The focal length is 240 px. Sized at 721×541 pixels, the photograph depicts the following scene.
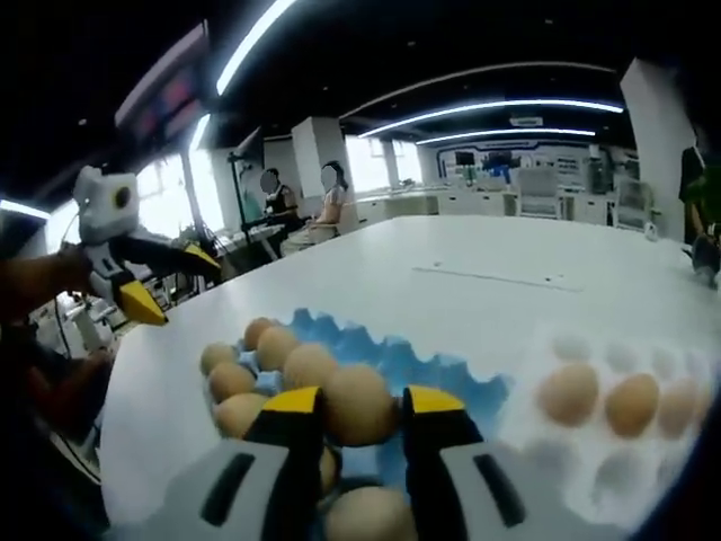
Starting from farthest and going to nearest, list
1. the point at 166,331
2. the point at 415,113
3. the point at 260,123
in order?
the point at 415,113
the point at 260,123
the point at 166,331

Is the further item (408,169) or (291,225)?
(408,169)

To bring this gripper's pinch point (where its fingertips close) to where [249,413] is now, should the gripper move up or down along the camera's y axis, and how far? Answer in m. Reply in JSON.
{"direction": "down", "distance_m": 0.022}

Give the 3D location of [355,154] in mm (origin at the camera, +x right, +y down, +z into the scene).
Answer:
(-202, -2896, 4996)

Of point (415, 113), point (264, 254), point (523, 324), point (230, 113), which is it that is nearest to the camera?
point (523, 324)

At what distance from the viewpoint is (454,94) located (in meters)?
3.135

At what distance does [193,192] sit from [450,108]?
4.874 meters

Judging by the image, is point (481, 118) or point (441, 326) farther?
point (481, 118)

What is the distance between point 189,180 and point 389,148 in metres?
5.939

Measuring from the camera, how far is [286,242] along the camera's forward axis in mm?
2161

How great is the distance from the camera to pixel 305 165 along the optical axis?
404.1 centimetres

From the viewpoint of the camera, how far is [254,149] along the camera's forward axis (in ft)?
4.764

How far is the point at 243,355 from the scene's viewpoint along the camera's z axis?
0.188 meters

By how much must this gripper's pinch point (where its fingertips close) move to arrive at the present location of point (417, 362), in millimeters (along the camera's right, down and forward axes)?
(29, 9, 42)

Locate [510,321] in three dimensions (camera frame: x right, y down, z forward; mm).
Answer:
(161, 47, 220)

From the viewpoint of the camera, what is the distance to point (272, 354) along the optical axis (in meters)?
0.172

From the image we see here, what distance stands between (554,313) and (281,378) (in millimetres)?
288

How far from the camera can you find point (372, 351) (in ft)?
0.634

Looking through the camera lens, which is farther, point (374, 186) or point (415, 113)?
point (374, 186)

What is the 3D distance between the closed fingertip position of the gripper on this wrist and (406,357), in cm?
5.0

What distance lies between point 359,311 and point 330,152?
4.444m

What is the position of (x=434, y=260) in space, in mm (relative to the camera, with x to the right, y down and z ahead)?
(137, -35, 445)

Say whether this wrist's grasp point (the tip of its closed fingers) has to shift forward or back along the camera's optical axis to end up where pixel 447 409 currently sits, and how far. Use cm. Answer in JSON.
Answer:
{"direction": "back", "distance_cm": 5.1}

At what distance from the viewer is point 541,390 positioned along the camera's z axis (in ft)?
0.326

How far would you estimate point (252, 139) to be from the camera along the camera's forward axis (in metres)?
1.421

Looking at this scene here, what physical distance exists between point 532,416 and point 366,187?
220.77 inches
